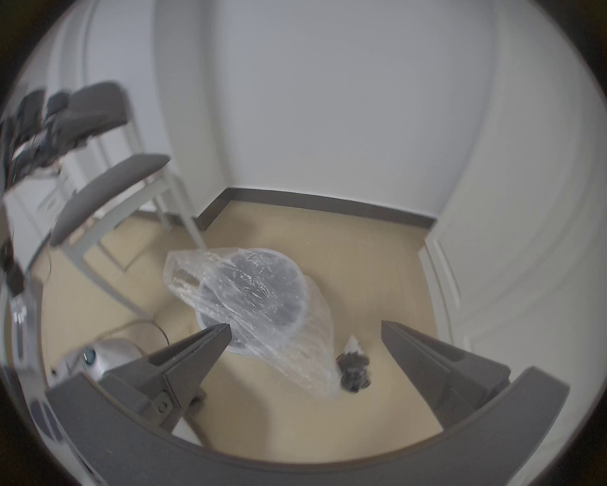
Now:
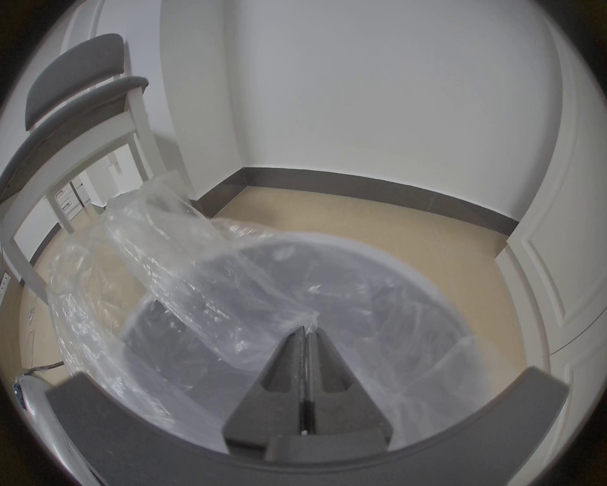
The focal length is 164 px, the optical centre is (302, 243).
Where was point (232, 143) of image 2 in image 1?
[219, 170]
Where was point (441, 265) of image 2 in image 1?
[363, 257]
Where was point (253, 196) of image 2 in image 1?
[236, 210]
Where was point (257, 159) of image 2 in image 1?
[237, 181]
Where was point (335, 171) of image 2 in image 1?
[295, 191]
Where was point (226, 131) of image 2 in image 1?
[214, 162]
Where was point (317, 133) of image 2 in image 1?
[280, 165]
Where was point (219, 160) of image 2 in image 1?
[211, 185]
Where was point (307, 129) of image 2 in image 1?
[273, 162]
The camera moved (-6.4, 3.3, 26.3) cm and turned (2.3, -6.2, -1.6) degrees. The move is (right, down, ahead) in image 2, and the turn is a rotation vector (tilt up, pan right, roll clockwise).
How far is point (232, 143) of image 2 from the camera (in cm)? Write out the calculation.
In image 1: (219, 170)
Lens distortion: too large to triangulate
Estimated depth ≈ 56.1 cm
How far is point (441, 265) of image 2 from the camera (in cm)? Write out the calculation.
In image 1: (363, 257)
Lens distortion: too large to triangulate
Estimated depth ≈ 38.4 cm
